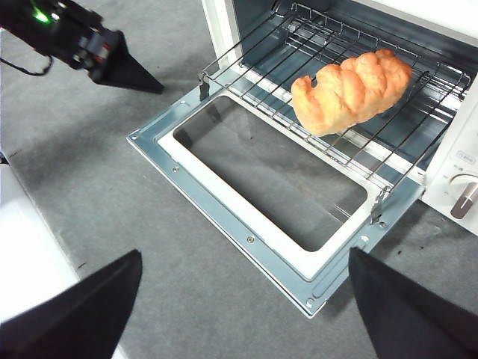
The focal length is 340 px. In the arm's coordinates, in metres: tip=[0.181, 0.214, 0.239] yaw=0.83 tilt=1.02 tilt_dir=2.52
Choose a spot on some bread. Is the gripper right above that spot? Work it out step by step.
Bread: at (351, 90)
Going straight down, the gripper lands: below the image
Offset right in the image ≈ 0.075 m
Offset up in the image ≈ 0.185 m
Image right, in the arm's axes = (cos(yaw), sin(yaw)) = (cos(0.83), sin(0.83)) = (0.675, 0.738)
Image up, in the arm's axes = (-sin(yaw), cos(yaw)) = (-0.738, 0.675)
Move = offset right × image right + offset up × image up = 0.075 × (0.675, 0.738) + 0.185 × (-0.738, 0.675) = (-0.086, 0.180) m
Goal = tip + move = (0.181, 0.214) + (-0.086, 0.180) = (0.095, 0.394) m
Length of the move = √((-0.086)² + 0.180²) = 0.199 m
Lined up (within 0.02 m)? 0.199 ≥ 0.02, so no
